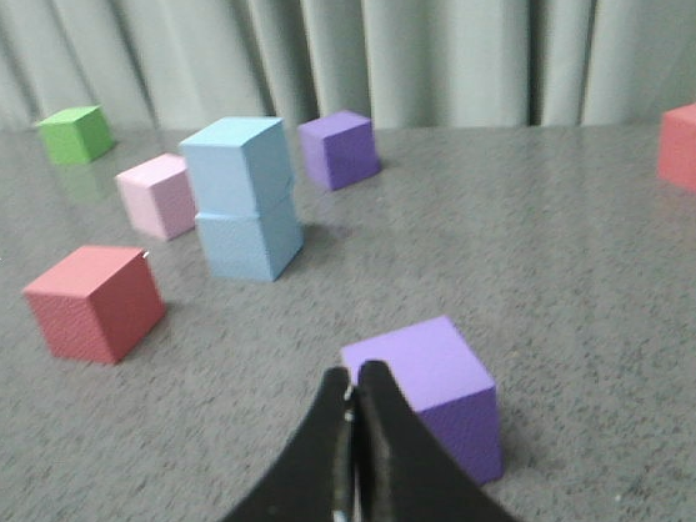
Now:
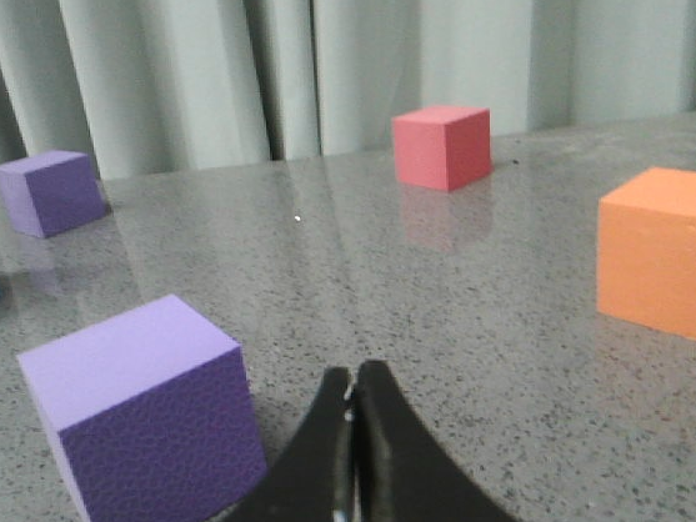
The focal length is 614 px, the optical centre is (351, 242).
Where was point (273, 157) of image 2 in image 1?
[530, 120]
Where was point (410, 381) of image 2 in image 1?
[630, 420]
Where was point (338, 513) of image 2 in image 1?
on the gripper
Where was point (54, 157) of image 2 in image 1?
[344, 121]
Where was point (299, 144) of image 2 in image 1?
[559, 107]
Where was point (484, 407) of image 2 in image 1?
[693, 465]
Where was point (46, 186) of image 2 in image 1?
[338, 149]
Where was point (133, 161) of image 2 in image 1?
[401, 113]
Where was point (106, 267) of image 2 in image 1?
[379, 233]
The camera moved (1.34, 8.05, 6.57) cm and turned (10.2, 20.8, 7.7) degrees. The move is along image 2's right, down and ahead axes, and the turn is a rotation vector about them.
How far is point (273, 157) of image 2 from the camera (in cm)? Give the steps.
Match in image 1: (530, 120)
Lens distortion: small
Corrected for the turn = (530, 120) rotated by (-10.2, -20.8, -7.7) degrees = (291, 227)
Shift in y = 227 - 157 = 70 px
Pixels from centre = 227 - 242 = -15 px
Depth = (focal length * move down - pixels from centre * move ahead) / shift = (614 * 8.05 - (-15) * 6.57) / 70 = (4942.7 - (-98.55)) / 70 = 5041.25 / 70 = 72.0 cm
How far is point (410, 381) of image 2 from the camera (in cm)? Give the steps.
Match in image 1: (630, 420)
Lens distortion: small
Corrected for the turn = (630, 420) rotated by (-10.2, -20.8, -7.7) degrees = (426, 498)
Shift in y = 498 - 381 = 117 px
Pixels from centre = 498 - 242 = 256 px
Depth = (focal length * move down - pixels from centre * move ahead) / shift = (614 * 8.05 - 256 * 6.57) / 117 = (4942.7 - 1681.92) / 117 = 3260.78 / 117 = 27.9 cm
